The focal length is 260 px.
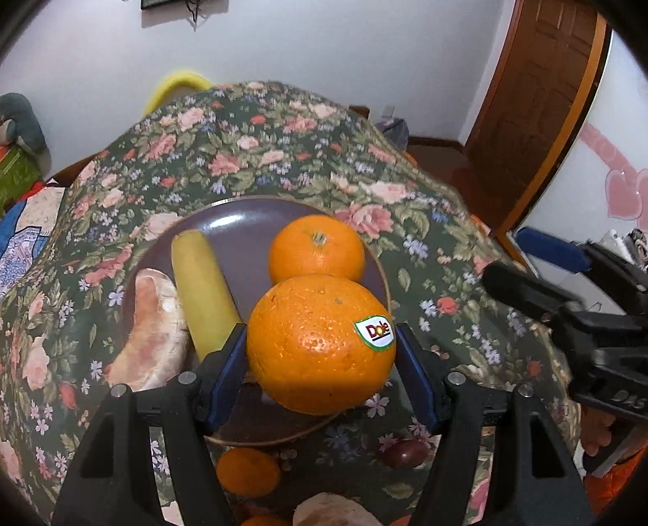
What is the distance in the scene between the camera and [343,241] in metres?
0.157

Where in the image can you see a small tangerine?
[248, 470]

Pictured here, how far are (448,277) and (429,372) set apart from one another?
0.166 m

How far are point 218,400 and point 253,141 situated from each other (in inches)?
15.33

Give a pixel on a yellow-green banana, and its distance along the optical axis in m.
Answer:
[200,285], 0.141 m

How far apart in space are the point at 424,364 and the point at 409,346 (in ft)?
0.039

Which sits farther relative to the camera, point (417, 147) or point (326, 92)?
point (417, 147)

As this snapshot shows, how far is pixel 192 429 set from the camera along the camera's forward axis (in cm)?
4.8

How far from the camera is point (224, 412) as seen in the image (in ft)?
0.217

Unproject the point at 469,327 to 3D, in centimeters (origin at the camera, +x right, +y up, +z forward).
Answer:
(12.0, -5.3, 18.1)

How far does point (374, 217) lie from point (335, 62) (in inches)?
53.12

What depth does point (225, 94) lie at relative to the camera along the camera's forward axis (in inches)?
15.69

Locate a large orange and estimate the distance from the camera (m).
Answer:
[314, 351], 0.081 m

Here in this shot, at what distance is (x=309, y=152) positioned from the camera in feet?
1.085

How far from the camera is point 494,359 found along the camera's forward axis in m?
0.169

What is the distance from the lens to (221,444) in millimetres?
103

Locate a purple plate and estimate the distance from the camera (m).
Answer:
[239,219], 0.207 m

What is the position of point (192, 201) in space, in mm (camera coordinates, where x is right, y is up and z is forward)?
(-157, 74, 269)

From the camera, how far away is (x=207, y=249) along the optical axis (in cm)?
16.0

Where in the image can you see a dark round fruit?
[405, 453]

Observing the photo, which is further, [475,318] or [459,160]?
[459,160]

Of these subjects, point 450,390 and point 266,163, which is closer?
point 450,390
